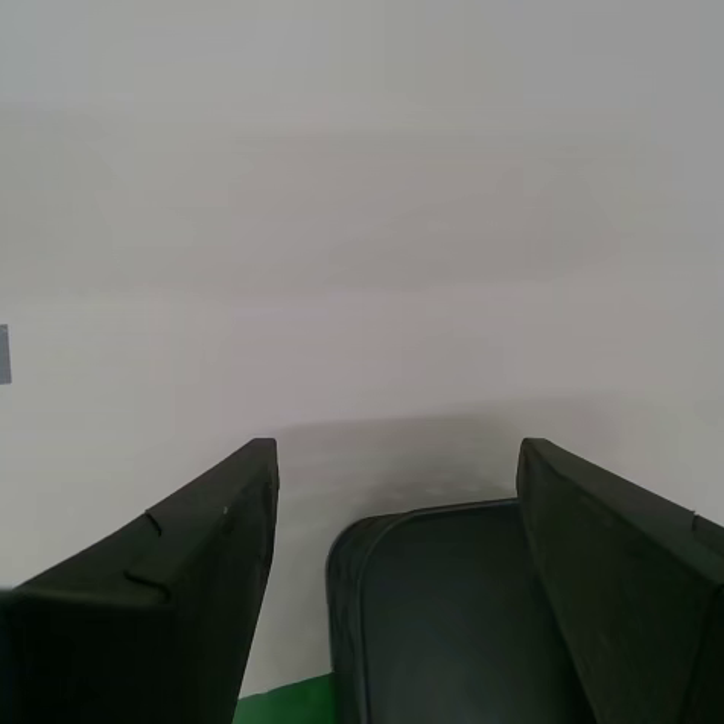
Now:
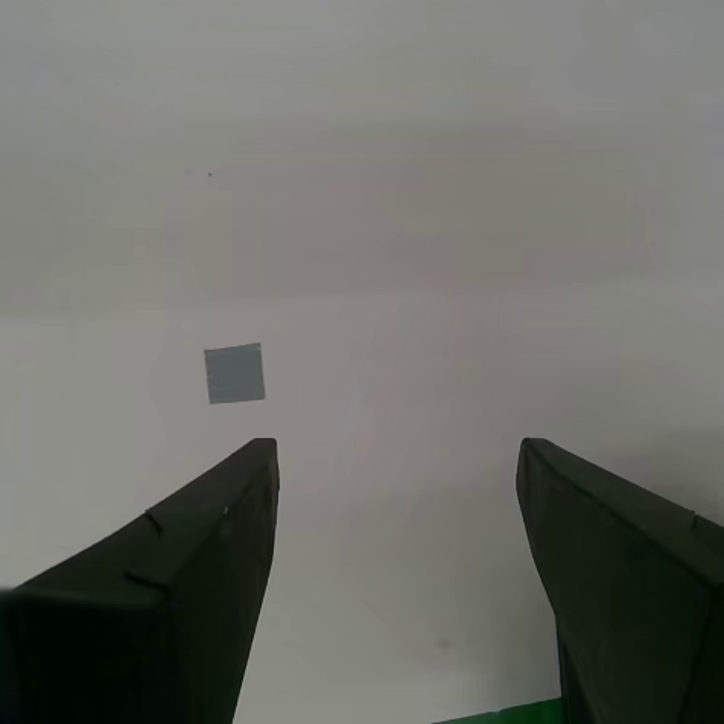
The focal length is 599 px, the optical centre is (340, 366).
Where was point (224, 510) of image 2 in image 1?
on the gripper
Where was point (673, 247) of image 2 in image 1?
[444, 229]
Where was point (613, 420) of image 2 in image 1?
[384, 397]
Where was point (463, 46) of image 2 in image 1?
[235, 26]
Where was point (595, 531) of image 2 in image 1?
on the gripper
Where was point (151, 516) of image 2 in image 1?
on the gripper
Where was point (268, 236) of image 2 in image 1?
[17, 212]
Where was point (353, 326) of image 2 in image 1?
[111, 306]
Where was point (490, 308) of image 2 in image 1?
[259, 287]
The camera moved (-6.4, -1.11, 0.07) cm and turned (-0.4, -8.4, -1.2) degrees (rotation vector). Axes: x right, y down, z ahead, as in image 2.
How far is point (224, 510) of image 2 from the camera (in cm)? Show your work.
Same point in image 1: it moves with the camera, so can't triangulate
Depth by eye ≈ 7.4 cm
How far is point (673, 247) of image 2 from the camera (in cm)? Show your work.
Same point in image 1: (444, 229)
Lens distortion: small
With the camera's turn undone = (444, 229) rotated by (0.4, 8.4, 1.2) degrees = (541, 223)
Parallax in x = 541 − 673 = -132 px
Pixels from centre = 541 − 340 = 201 px
Depth = (focal length × move right − pixels from centre × move ahead) ÷ parallax = (599 × (-6.4) − 201 × 0.07) ÷ (-132) = (-3833.6 − 14.07) ÷ (-132) = -3847.67 ÷ (-132) = 29.1 cm
